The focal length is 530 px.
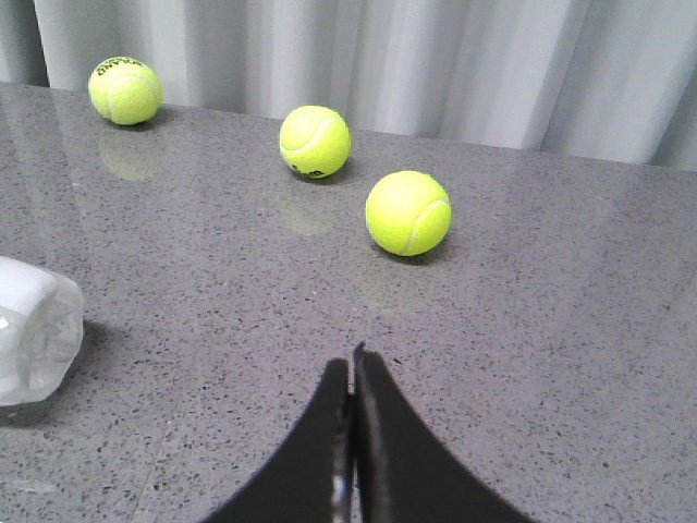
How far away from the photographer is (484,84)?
0.615 metres

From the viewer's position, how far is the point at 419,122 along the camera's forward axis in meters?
0.635

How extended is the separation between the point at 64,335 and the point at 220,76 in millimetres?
410

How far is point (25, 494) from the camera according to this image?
9.59 inches

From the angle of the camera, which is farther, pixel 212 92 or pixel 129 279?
pixel 212 92

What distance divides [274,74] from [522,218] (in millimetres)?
317

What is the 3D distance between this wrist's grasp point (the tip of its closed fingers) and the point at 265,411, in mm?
190

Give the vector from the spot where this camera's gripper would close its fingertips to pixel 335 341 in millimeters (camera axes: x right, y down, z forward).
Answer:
(-9, 27, 224)

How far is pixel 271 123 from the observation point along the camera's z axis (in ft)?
2.003

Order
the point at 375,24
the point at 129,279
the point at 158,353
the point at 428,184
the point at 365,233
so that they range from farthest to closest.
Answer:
the point at 375,24
the point at 365,233
the point at 428,184
the point at 129,279
the point at 158,353

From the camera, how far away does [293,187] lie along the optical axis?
49.7cm

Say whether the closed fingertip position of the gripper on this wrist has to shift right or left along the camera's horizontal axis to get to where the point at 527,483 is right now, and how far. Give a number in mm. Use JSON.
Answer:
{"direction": "right", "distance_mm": 90}

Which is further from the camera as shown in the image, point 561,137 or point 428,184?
point 561,137

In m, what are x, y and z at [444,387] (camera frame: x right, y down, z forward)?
(0.060, 0.083, 0.321)

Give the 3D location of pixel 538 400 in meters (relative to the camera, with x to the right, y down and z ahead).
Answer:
(0.115, 0.090, 0.322)

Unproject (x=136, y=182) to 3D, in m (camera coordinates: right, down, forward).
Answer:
(-0.183, -0.058, 0.473)

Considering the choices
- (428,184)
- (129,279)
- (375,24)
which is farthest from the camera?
(375,24)

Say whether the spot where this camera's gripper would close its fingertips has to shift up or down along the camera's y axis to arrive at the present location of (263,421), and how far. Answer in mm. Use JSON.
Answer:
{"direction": "down", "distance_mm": 60}

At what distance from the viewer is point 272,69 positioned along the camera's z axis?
0.607 meters

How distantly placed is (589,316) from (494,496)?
362 millimetres

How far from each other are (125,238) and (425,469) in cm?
37.7

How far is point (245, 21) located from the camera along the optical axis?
1.929 feet

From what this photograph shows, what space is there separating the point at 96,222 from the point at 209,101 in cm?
26.4

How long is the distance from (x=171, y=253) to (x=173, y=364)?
109mm

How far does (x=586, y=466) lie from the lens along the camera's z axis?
28.8cm

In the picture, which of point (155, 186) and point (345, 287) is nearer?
point (345, 287)

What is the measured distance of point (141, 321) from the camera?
0.336m
